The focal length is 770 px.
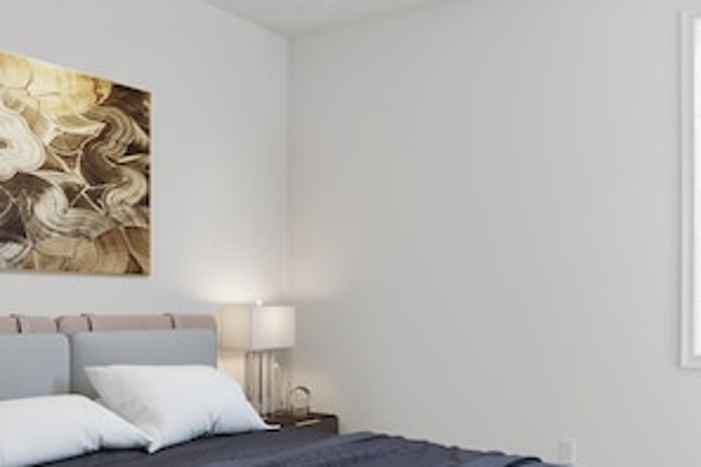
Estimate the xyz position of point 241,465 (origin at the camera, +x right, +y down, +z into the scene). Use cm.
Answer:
(-38, 83, 276)

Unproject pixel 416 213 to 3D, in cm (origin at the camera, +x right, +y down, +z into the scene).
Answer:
(39, -11, 443)

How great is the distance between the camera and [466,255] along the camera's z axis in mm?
4194

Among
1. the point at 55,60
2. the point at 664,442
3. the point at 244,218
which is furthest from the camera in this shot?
the point at 244,218

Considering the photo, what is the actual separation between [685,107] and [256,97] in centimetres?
258

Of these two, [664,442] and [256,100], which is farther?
[256,100]

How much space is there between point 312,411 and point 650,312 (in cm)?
221

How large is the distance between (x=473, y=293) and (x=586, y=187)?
0.84m

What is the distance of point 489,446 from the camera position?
13.1ft

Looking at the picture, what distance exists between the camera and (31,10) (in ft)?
12.9

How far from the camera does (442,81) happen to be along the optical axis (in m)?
4.39

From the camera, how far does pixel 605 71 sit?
3.77 m

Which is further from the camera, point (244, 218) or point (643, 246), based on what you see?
point (244, 218)

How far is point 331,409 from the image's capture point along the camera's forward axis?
471cm

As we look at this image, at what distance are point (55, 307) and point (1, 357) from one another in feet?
1.67

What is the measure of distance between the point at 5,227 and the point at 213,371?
1.10m

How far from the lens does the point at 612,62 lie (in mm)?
3751

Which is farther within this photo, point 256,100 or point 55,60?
point 256,100

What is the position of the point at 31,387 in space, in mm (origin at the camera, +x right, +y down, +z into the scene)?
(-1339, 677, 3512)

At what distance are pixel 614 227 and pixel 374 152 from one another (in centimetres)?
159

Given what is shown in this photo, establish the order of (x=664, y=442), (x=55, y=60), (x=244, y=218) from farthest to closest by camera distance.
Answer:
(x=244, y=218), (x=55, y=60), (x=664, y=442)

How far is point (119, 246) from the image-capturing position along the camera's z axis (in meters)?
4.16

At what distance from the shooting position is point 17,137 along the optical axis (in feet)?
12.5
